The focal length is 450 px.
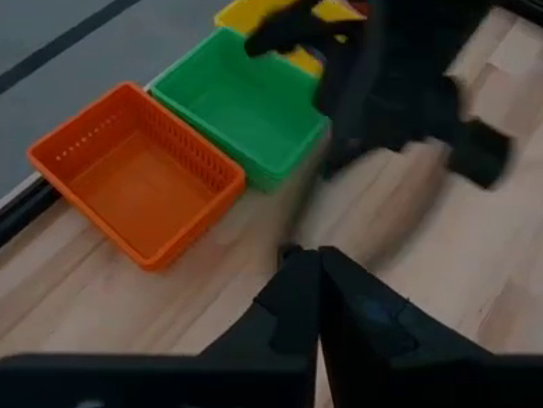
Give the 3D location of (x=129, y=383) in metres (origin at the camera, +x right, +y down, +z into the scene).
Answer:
(-0.011, 0.013, 0.034)

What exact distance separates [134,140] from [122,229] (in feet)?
0.306

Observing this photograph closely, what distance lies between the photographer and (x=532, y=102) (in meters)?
0.540

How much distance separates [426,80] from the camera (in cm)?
22.7

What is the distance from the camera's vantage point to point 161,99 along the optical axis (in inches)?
16.59

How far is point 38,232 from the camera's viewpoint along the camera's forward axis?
413 mm

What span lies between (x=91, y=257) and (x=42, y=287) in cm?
4.5

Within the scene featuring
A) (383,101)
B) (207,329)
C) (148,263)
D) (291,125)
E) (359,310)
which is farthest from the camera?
(291,125)

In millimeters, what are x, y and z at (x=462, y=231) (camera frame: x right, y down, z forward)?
(191, 27, 448)

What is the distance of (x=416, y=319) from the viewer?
7.0cm

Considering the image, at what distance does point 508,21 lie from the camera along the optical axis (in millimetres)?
606

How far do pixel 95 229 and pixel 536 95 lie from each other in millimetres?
530

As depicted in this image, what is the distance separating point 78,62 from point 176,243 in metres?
1.487

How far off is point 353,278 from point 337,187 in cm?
37.7

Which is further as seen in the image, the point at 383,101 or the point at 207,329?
the point at 207,329

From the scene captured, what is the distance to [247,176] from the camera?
426 mm

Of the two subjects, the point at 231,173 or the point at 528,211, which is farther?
the point at 528,211

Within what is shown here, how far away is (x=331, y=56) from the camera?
0.282 m

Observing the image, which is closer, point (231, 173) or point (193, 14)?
point (231, 173)

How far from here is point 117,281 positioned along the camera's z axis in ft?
1.310

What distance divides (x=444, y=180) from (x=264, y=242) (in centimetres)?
20.5

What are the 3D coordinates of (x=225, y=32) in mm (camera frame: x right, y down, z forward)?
(-47, -175, 459)

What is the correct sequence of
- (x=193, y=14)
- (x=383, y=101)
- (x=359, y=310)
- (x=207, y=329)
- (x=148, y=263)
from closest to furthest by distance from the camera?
(x=359, y=310), (x=383, y=101), (x=148, y=263), (x=207, y=329), (x=193, y=14)
